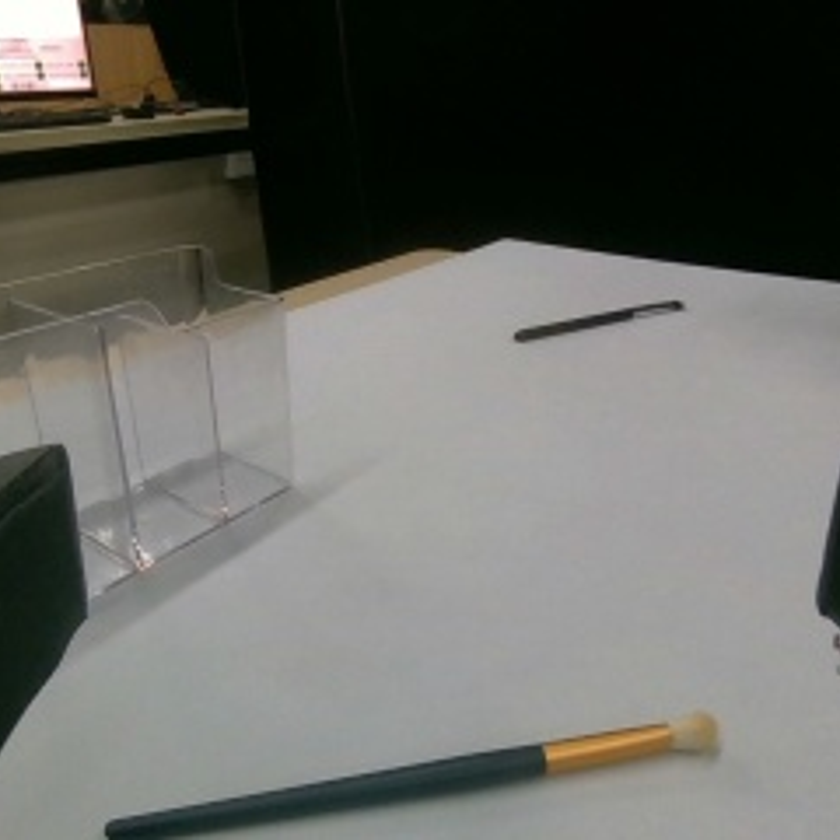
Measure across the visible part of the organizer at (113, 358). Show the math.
Actual size ≈ 11.6 cm
Edge pixels: (74, 271), (138, 569)
Apparent size = √((138 - 74)² + (569 - 271)²) = 305 px
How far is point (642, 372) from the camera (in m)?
0.457
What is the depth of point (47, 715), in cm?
22.3
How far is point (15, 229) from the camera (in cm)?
155.4
